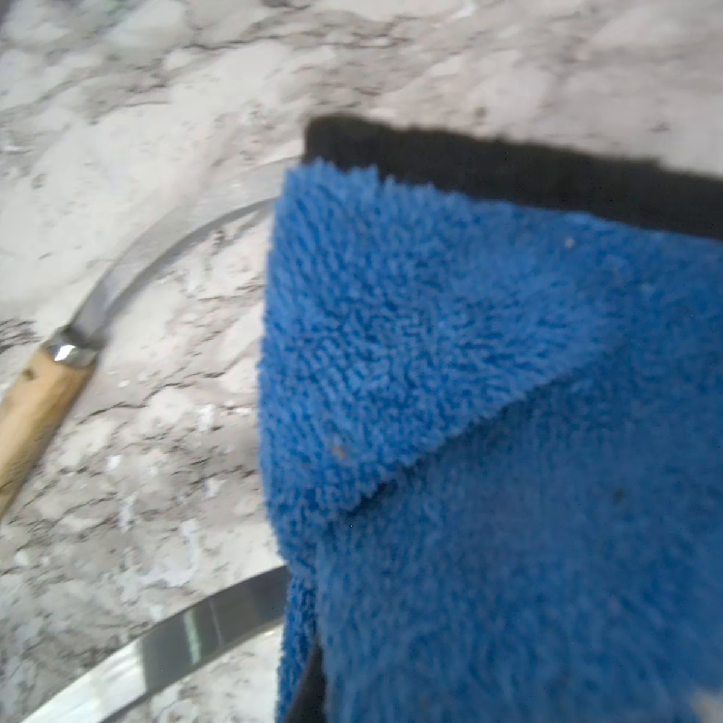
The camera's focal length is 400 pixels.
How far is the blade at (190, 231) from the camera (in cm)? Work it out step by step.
Real size ~ 10.9 cm
Opposite edges: (72, 331), (273, 162)
Size in pixels = sqrt((273 - 72)**2 + (331 - 162)**2) = 263 px
Distance = focal length * real size / size in pixels = 400 * 10.9 / 263 = 16.6 cm
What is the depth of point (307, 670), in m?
0.065
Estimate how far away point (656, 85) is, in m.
0.128
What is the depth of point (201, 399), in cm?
16.4
